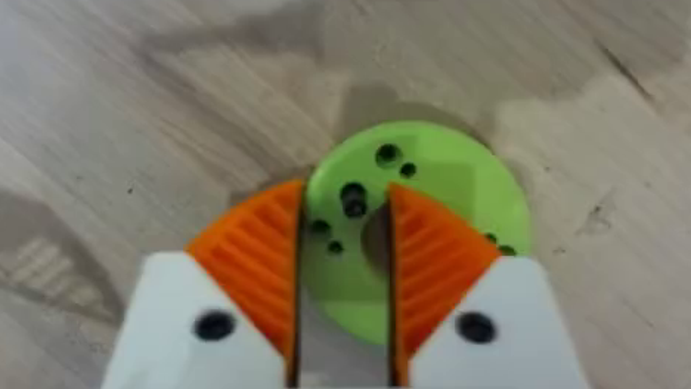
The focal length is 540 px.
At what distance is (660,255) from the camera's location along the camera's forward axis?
223 mm

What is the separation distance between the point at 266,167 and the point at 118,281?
83mm

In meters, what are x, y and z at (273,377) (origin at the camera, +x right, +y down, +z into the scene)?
(-0.017, 0.042, 0.124)

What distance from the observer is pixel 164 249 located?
0.23 meters

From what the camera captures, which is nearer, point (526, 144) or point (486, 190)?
point (486, 190)

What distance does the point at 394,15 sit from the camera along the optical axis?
20.1 cm

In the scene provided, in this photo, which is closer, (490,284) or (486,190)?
(490,284)

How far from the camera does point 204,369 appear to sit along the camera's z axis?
0.412ft

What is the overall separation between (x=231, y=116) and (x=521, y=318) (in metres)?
0.13

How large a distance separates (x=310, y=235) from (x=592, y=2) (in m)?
0.13

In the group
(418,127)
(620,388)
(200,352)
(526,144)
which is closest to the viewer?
(200,352)

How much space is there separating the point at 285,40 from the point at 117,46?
0.214 ft

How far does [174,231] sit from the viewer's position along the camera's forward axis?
22.4 centimetres

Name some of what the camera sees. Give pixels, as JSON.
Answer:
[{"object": "small lime-green round plastic ring", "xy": [461, 178]}]

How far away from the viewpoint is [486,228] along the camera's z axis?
0.19 metres

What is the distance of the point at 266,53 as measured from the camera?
20.5 cm

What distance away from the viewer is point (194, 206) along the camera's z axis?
22.1 cm

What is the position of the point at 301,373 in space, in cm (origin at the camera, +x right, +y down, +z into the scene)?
(-1.9, 7.9, 23.8)
